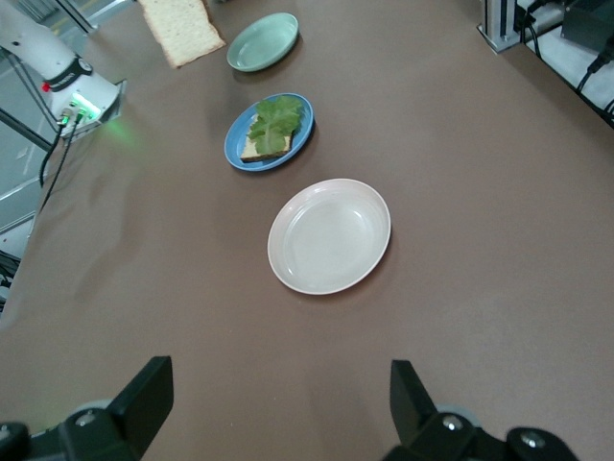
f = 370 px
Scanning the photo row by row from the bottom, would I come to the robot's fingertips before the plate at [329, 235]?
yes

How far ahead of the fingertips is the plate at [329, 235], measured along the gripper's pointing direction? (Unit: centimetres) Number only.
41.8

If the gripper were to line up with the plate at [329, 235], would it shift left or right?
right

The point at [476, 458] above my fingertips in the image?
no

